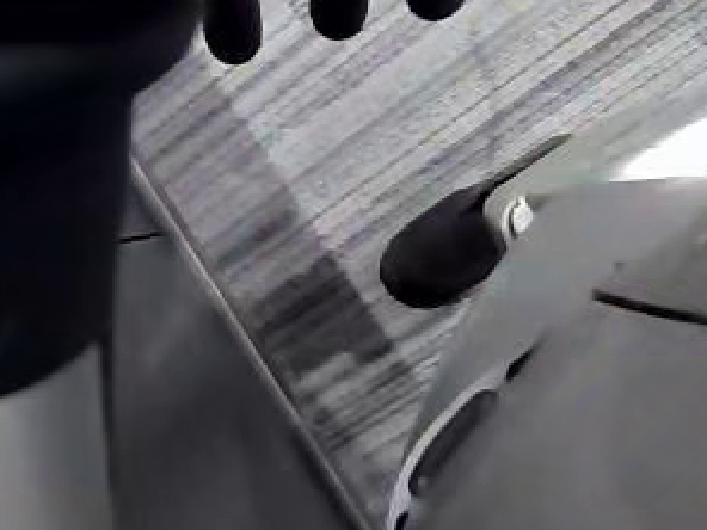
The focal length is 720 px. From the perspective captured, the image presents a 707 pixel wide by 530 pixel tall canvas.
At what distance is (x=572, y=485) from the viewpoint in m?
0.10

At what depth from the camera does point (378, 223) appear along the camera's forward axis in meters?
0.63

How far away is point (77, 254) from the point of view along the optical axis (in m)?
0.06

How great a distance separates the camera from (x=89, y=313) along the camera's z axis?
0.216 feet

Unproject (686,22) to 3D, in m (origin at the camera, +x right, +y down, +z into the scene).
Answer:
(0.247, -0.183, 0.569)

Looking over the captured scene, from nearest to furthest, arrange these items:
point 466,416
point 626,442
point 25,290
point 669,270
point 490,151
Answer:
point 25,290, point 626,442, point 669,270, point 466,416, point 490,151

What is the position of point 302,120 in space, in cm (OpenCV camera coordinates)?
(-4.4, -12.8, 63.1)

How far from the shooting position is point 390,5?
0.61 m

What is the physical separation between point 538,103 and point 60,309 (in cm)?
57.3

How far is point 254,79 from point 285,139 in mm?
61

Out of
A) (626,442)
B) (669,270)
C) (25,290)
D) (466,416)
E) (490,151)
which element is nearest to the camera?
(25,290)

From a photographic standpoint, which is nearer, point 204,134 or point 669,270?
point 669,270

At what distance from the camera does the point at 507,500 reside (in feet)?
0.35

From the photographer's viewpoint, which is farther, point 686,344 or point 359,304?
point 359,304

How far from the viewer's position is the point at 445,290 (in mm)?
606

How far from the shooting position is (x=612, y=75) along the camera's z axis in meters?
0.58

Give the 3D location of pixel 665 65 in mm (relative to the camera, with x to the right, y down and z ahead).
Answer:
(233, -152, 575)

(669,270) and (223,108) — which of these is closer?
(669,270)

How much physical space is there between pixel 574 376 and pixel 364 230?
1.702 ft

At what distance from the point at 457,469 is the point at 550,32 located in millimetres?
523

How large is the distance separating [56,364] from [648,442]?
0.07 metres

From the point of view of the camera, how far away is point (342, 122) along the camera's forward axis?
624mm
